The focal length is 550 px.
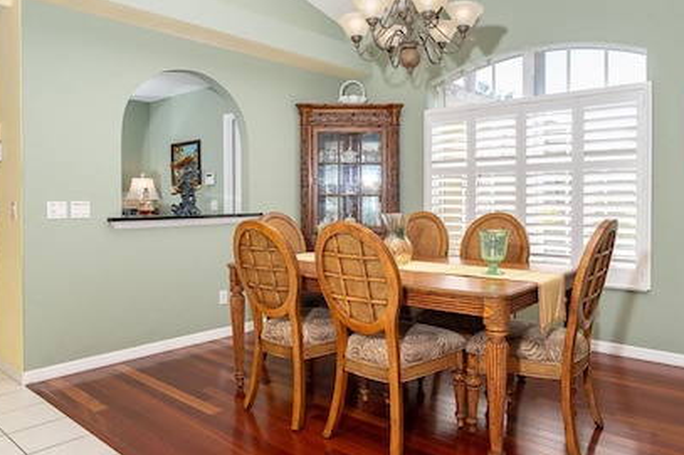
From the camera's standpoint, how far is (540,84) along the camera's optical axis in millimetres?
4283

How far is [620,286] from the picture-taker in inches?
151

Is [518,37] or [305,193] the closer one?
[518,37]

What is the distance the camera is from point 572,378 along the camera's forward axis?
94.9 inches

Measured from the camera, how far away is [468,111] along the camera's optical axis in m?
4.67

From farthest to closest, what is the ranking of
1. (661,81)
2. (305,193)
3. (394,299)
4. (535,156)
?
(305,193)
(535,156)
(661,81)
(394,299)

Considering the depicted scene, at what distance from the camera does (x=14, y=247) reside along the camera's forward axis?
3.70 m

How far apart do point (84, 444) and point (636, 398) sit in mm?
2932

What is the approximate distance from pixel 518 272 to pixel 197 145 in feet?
18.5

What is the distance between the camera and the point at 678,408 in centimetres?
290

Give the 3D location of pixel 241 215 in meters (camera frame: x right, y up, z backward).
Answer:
(-0.86, 0.11, -4.79)

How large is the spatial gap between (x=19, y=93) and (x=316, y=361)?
8.61ft

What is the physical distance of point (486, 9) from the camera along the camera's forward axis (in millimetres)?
4524

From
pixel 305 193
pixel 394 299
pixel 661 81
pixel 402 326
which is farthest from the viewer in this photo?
pixel 305 193

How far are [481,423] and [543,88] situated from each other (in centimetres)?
272

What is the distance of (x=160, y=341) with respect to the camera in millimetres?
4334

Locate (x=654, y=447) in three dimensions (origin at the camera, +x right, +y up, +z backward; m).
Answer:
(1.45, -1.01, -2.47)

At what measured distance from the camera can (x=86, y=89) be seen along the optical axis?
385 centimetres

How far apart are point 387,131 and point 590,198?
1943 mm

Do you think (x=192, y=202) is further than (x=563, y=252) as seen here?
Yes

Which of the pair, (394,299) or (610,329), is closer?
(394,299)

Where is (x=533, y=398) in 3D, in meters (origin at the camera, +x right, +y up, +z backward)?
(1.11, -0.99, -3.13)

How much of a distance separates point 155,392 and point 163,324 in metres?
0.99
